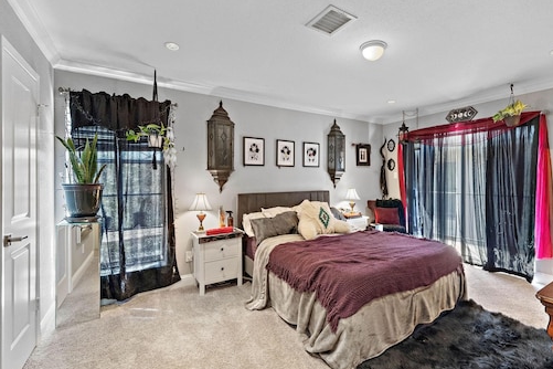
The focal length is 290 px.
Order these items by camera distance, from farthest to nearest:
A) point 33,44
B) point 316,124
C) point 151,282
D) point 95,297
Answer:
1. point 316,124
2. point 151,282
3. point 95,297
4. point 33,44

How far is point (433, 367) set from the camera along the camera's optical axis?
2035 millimetres

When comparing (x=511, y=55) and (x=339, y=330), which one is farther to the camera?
(x=511, y=55)

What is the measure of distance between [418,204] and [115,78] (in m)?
4.83

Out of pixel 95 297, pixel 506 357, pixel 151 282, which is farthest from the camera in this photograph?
pixel 151 282

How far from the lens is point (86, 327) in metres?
2.86

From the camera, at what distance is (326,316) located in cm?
233

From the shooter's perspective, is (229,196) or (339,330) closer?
(339,330)

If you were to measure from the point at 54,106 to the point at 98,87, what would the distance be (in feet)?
1.48

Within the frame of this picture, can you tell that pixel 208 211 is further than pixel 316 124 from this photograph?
No

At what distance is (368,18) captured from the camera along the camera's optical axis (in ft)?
6.77

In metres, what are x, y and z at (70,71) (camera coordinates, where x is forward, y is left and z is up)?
(3.21, 2.14, 1.20)

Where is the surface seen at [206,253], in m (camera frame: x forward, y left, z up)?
(3.52, 0.79, -0.79)

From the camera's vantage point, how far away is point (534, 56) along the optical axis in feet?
8.51

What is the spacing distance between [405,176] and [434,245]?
2406 millimetres

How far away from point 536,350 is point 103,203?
419cm

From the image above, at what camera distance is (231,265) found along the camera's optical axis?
146 inches

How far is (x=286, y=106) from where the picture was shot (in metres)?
4.56

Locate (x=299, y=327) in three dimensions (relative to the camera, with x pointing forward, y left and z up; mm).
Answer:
(2574, -217, -1231)

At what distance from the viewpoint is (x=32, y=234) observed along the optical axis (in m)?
2.46

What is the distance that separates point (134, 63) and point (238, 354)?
297 centimetres

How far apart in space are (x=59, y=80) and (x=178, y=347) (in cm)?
289

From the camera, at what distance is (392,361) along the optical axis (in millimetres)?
2113
